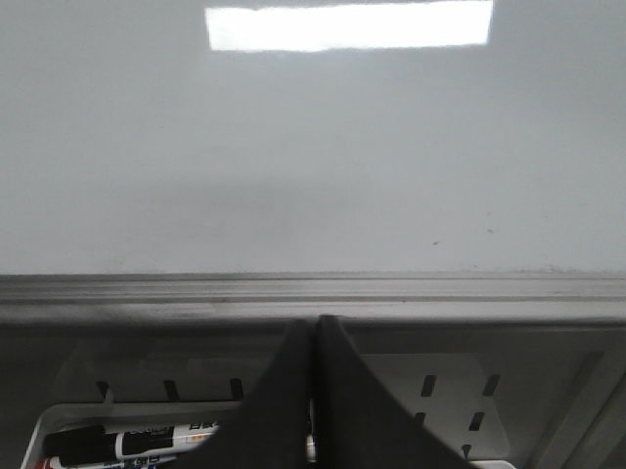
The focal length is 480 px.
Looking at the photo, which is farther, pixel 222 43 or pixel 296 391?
pixel 222 43

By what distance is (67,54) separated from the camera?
19.4 centimetres

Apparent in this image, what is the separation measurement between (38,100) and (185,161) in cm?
6.3

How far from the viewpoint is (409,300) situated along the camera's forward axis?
18.0 cm

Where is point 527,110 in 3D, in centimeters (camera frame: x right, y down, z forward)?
(8.5, -4.6, 19.5)

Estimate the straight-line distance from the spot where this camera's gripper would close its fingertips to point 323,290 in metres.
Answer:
0.07

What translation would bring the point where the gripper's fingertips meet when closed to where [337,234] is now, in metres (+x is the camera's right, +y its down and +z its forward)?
(0.008, -0.028, 0.073)

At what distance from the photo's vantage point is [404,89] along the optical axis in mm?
196

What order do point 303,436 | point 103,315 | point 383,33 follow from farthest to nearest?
point 383,33, point 103,315, point 303,436

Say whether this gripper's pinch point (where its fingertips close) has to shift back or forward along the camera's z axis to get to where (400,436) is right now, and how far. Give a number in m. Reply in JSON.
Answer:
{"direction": "back", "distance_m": 0.049}

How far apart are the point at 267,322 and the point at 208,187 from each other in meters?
0.06

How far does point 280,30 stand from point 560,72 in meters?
0.12

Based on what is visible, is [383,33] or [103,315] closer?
[103,315]

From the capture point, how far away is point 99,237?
189 millimetres

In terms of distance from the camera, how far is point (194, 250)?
18.9cm

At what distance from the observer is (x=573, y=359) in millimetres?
195

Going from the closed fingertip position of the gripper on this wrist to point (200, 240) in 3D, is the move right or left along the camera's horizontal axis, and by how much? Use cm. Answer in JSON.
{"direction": "left", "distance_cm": 4.7}

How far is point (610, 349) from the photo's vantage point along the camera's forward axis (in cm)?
19.0

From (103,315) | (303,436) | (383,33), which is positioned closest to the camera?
(303,436)

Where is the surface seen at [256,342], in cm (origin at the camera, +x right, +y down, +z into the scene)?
(-2.3, 4.6, 18.6)

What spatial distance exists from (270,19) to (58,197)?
111mm

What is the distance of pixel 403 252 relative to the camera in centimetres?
19.0

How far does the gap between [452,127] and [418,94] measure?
19mm

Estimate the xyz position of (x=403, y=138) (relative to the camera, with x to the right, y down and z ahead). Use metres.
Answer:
(0.035, -0.035, 0.194)

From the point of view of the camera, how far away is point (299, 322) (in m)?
0.11

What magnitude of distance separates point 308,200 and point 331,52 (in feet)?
0.20

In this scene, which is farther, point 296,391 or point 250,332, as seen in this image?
point 250,332
